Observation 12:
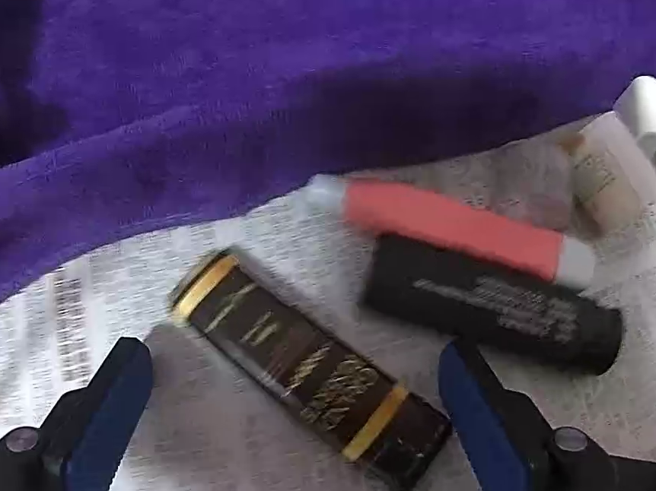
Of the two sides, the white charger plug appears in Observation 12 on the right.
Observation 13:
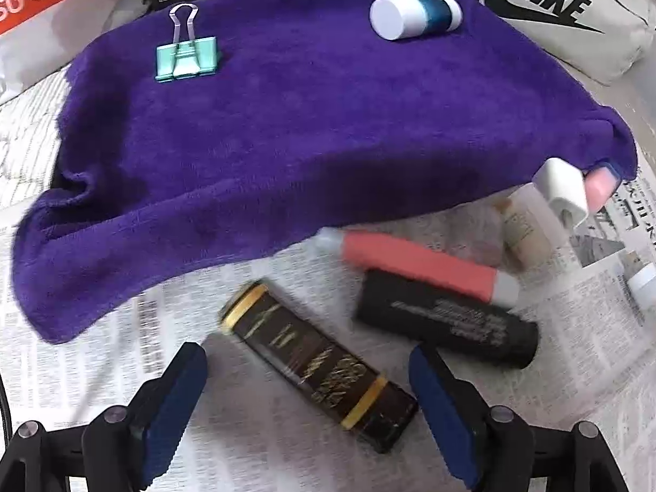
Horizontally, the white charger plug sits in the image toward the right.
